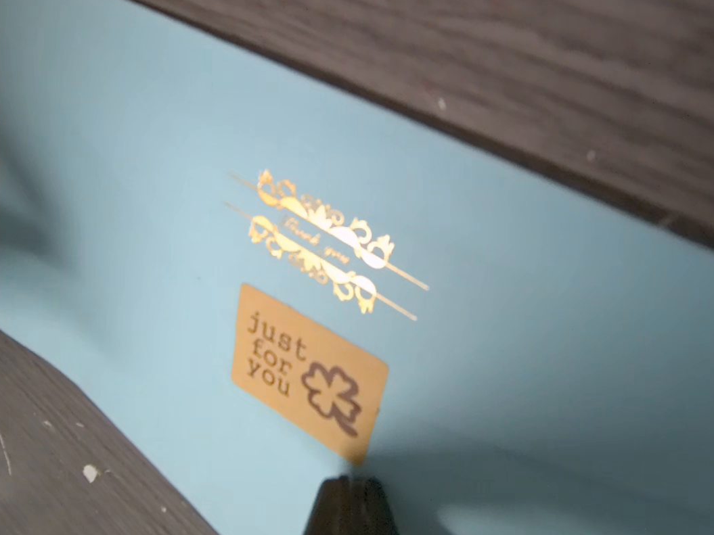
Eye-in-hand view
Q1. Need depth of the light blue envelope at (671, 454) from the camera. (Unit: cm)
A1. 6.1 cm

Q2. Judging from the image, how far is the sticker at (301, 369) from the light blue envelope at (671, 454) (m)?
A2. 0.061 m

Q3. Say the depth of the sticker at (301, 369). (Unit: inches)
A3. 3.6 in

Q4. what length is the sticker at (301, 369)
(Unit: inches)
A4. 1.3 in

